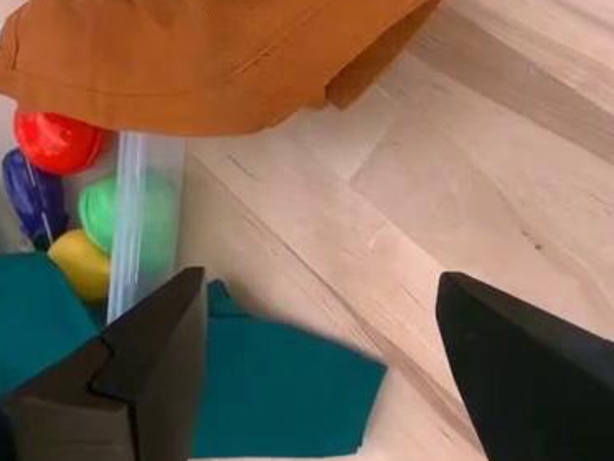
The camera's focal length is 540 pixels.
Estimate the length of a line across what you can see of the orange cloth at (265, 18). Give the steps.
Physical size: about 20.2 cm
Endpoints: (10, 18), (426, 18)
Apparent size = 426 - 10 = 416 px
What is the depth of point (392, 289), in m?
0.26
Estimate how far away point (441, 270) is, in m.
0.25
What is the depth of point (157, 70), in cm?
21.3
